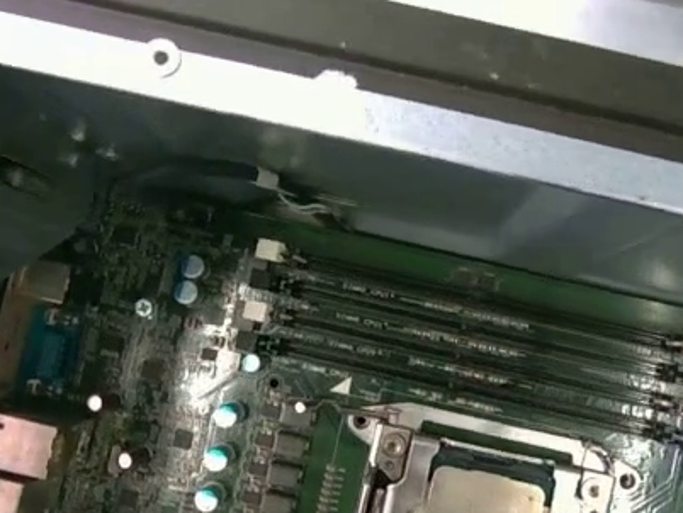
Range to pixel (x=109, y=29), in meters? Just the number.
0.092
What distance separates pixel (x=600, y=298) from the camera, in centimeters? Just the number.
22.7
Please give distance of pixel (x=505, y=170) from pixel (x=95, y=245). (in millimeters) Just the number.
189
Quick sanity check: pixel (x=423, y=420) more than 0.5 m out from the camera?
no
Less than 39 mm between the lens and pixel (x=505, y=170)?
no
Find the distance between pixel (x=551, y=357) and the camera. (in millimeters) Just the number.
226
